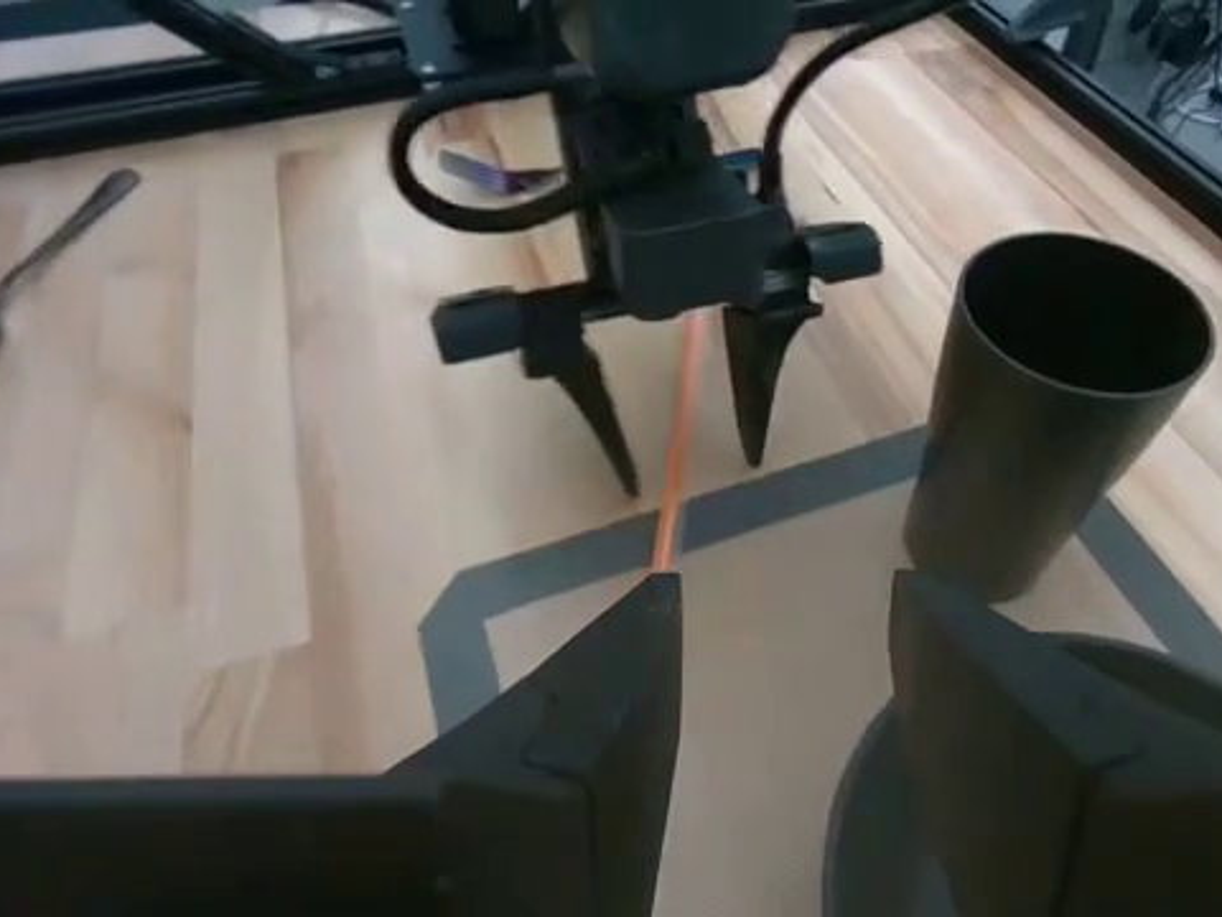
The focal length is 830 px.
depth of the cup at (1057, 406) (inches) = 9.2
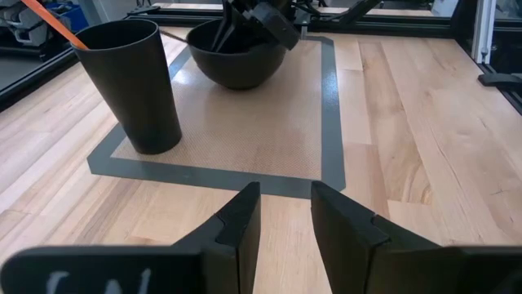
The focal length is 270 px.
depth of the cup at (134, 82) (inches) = 9.7
